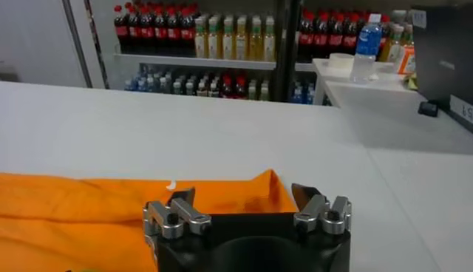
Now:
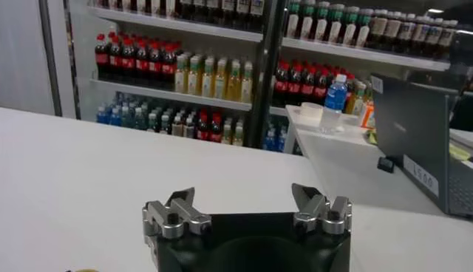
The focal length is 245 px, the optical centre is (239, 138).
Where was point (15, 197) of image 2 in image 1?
[64, 159]
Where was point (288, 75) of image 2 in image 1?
[314, 26]
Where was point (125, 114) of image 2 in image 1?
[150, 86]
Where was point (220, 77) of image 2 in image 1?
[241, 37]
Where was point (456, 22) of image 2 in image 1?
out of view
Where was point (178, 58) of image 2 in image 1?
[196, 20]
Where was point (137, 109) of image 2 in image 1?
[161, 79]
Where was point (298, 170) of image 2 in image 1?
[329, 120]
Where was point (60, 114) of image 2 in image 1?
hidden
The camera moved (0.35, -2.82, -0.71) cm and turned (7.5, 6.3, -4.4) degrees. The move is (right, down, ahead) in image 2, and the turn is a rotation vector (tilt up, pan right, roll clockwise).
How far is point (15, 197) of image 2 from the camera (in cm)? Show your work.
In image 1: (64, 159)
Lens distortion: small
Without the rotation = (64, 159) rotated by (-7.5, -6.3, 4.4) degrees = (13, 179)
Disparity in y = 179 - 197 = -18 px
Pixels from centre = 179 - 138 = 41 px
Depth = (focal length * move down - pixels from centre * move ahead) / disparity = (245 * (-2.82) - 41 * (-0.71)) / (-18) = (-690.9 - (-29.11)) / (-18) = -661.79 / (-18) = 36.8 cm
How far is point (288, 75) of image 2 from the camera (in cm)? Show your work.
In image 1: (314, 26)
Lens distortion: small
Without the rotation = (314, 26) rotated by (-7.5, -6.3, 4.4) degrees = (289, 70)
Disparity in y = 70 - 75 = -5 px, too small to triangulate
Depth by eye ≈ 129.8 cm
